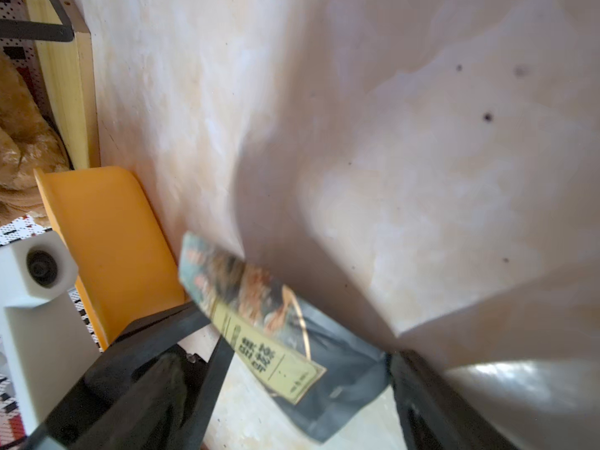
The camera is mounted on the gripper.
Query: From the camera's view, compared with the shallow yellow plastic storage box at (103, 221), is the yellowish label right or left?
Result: right
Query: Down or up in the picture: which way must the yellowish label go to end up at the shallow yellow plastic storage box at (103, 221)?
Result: up
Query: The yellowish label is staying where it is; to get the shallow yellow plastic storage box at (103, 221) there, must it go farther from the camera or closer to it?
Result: closer
